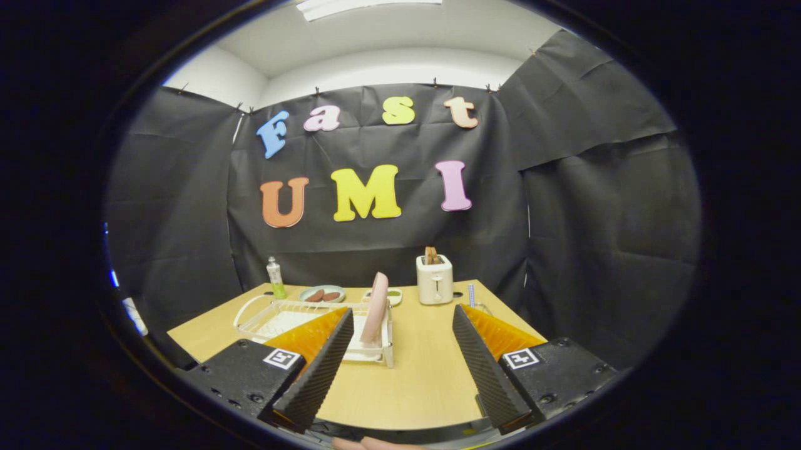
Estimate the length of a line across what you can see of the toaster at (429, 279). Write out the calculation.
True size ≈ 11.9 cm
Opposite edges: (417, 280), (452, 278)
Apparent size = √((452 - 417)² + (280 - 278)²) = 35 px
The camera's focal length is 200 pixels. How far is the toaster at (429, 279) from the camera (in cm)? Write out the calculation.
Distance from the camera = focal length · true size / apparent size = 200 · 11.9 / 35 = 68.0 cm
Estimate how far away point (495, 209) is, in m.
1.03
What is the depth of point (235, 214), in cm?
88.8
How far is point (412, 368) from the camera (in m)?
0.32
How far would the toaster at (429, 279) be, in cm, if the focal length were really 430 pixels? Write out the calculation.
Distance from the camera = focal length · true size / apparent size = 430 · 11.9 / 35 = 146.2 cm
